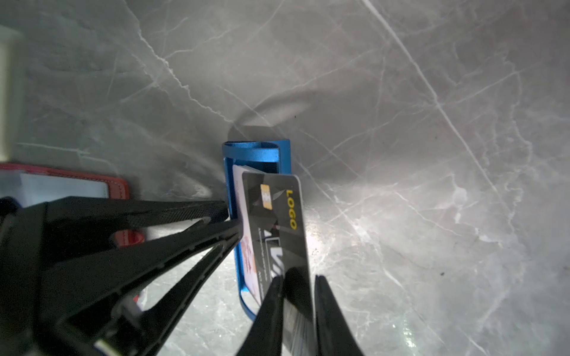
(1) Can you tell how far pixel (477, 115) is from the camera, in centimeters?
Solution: About 13.2 cm from the camera.
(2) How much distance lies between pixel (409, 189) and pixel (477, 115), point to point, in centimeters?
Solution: It comes to 6.1 cm.
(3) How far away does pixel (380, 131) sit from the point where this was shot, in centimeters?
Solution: Close to 13.5 cm.
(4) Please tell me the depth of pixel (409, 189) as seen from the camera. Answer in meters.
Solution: The depth is 0.144 m.
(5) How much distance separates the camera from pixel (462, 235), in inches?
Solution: It's about 6.0 in away.
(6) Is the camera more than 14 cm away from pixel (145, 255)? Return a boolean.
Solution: false
